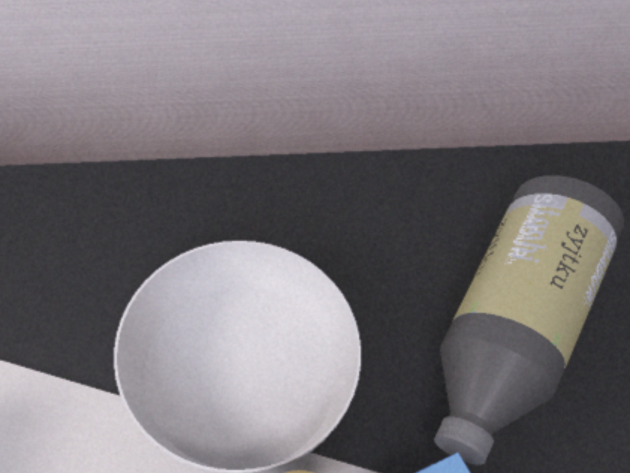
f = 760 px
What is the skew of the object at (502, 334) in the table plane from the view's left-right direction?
approximately 63 deg
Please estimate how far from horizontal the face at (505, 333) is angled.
approximately 13 deg
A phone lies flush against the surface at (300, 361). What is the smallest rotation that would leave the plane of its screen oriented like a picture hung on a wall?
approximately 90 deg
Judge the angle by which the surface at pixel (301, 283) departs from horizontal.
approximately 77 deg
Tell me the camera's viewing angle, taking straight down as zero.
approximately 29 deg
